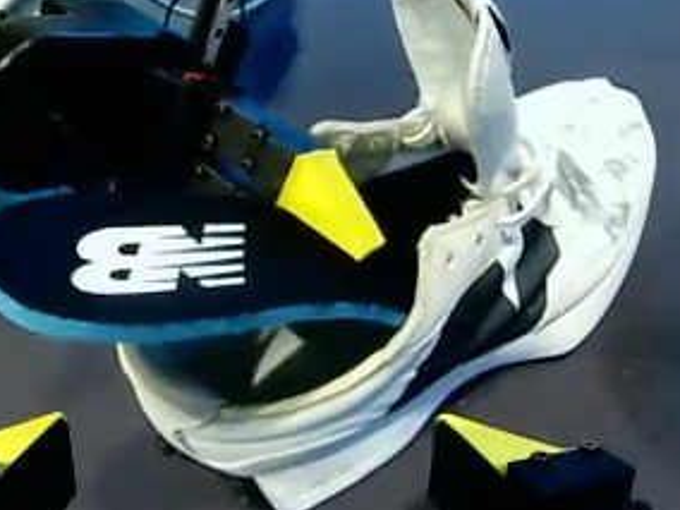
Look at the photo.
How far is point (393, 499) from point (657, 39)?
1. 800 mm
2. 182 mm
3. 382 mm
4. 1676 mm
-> 3
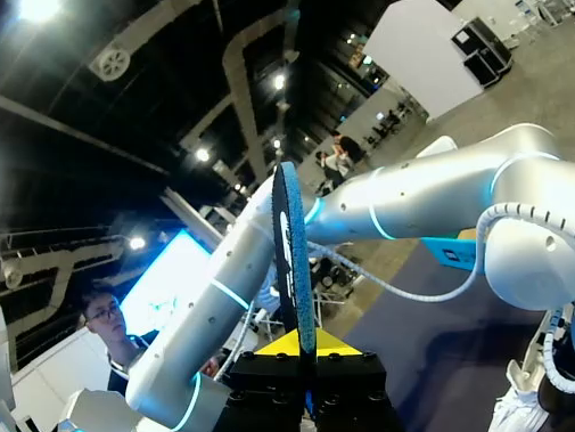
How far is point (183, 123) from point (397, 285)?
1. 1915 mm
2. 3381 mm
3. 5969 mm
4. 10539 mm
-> 3
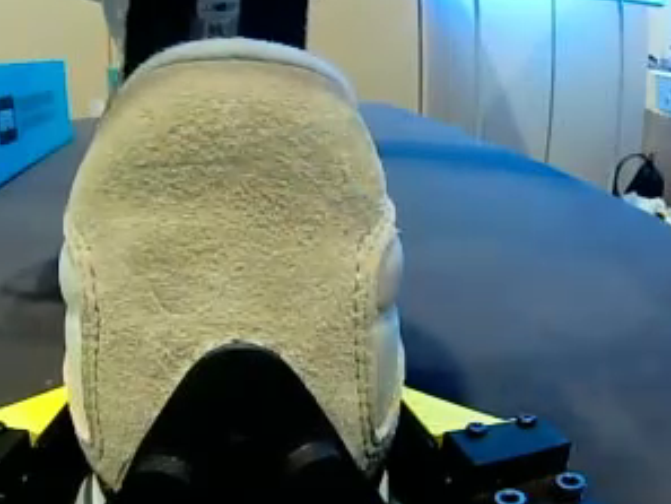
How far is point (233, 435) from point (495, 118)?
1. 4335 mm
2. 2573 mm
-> 2
